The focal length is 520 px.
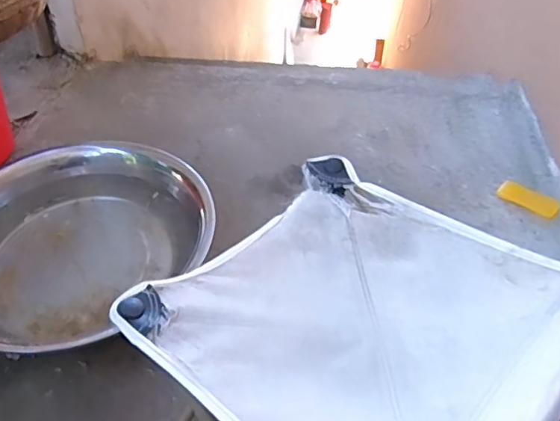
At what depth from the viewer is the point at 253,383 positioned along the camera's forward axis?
0.476 m

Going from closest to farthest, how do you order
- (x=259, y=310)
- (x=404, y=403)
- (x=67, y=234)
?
(x=404, y=403), (x=259, y=310), (x=67, y=234)

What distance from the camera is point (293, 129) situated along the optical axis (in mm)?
1239

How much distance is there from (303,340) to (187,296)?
122mm

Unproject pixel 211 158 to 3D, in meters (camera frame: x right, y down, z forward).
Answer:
(-0.154, -0.119, 1.151)

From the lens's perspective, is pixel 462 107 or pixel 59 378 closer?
pixel 59 378

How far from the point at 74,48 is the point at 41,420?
1.098m

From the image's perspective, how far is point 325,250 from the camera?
628 millimetres

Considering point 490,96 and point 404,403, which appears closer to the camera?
point 404,403

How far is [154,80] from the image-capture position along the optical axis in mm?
1389

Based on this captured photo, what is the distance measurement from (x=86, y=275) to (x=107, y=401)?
0.200 m

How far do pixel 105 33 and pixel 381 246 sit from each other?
1241mm

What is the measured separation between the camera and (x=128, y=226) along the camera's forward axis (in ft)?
3.004

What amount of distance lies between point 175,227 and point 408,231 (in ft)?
1.479

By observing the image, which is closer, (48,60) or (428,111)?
(428,111)

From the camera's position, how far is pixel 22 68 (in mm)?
1388

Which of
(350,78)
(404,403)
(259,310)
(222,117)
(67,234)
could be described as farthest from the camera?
(350,78)

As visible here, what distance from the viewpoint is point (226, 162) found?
1.138m

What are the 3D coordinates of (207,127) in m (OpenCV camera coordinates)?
(-0.177, -0.205, 1.247)

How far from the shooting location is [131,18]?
5.907ft

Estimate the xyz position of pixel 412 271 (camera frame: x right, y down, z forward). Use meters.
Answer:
(0.141, 0.062, 0.599)

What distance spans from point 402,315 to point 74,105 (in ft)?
3.529

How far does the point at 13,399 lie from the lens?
0.715 m
